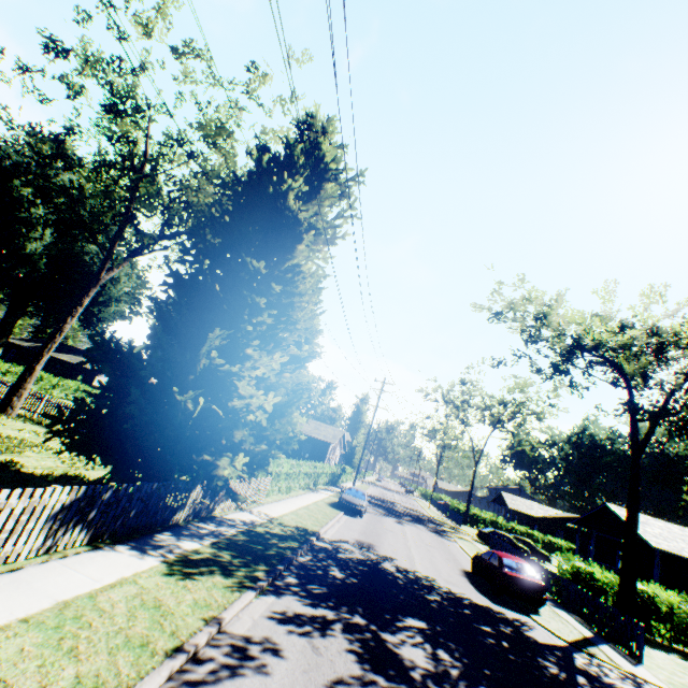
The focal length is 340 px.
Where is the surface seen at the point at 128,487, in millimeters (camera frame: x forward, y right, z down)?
(8125, -5091, 3390)

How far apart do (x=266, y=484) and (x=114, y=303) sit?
3215 centimetres

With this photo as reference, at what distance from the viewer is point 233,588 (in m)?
7.53

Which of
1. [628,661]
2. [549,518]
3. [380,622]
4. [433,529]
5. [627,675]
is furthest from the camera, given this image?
[549,518]

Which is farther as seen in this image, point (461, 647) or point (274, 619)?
point (461, 647)

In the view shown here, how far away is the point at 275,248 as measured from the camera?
12.8m

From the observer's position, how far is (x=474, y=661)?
8.20 meters

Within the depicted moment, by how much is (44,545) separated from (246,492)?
9.42 meters

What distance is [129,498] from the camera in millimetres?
8242

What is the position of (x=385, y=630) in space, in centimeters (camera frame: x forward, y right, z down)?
(824, 99, 686)

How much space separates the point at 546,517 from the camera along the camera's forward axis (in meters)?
56.3

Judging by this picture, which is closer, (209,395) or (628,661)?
(209,395)

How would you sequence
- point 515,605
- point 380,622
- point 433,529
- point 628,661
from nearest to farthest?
point 380,622 → point 628,661 → point 515,605 → point 433,529

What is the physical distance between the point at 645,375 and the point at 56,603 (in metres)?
29.3

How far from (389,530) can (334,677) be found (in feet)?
60.3

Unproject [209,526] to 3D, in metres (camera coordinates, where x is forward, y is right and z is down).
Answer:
(11.05, -4.34, 5.86)

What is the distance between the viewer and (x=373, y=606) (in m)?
9.40

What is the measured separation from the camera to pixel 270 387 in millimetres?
11430

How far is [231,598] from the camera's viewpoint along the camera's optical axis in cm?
709

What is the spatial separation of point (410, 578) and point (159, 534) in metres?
9.38

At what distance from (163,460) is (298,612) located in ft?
17.4

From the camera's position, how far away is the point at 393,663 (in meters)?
6.92

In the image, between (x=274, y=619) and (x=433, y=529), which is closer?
(x=274, y=619)
